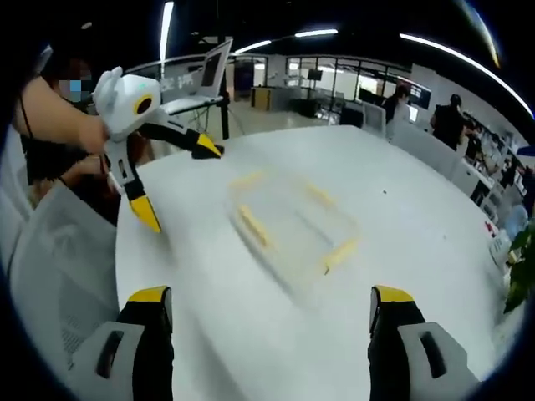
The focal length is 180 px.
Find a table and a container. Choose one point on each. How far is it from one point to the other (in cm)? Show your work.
Table: at (251, 334), depth ≈ 16.1 cm
Container: at (292, 221), depth ≈ 30.2 cm
Gap in the image plane ≈ 13.3 cm
Depth gap = 30.2 - 16.1 = 14.1 cm
Distance = √(gap in the image plane² + depth gap²) = √(13.3² + 14.1²) = 19.4 cm
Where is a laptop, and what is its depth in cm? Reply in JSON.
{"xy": [205, 79], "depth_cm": 62.7}
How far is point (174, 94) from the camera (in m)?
4.114
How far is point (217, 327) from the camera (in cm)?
16.4
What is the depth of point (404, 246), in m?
0.258
